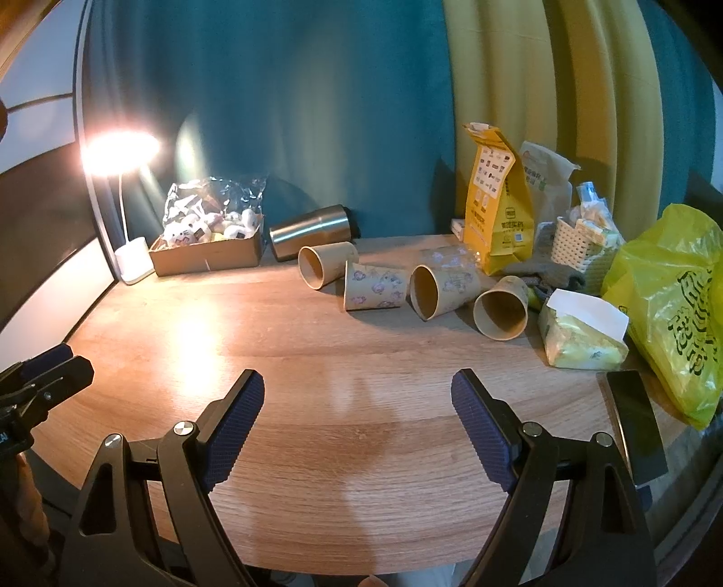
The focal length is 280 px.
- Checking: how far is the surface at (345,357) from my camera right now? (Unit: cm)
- About 33 cm.
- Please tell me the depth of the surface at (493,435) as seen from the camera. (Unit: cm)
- About 7 cm.
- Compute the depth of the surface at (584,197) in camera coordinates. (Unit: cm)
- About 34 cm.
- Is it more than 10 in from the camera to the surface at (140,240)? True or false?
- True.
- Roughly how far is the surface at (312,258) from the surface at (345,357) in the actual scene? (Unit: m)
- About 0.21 m.
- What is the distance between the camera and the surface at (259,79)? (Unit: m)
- About 0.41 m.
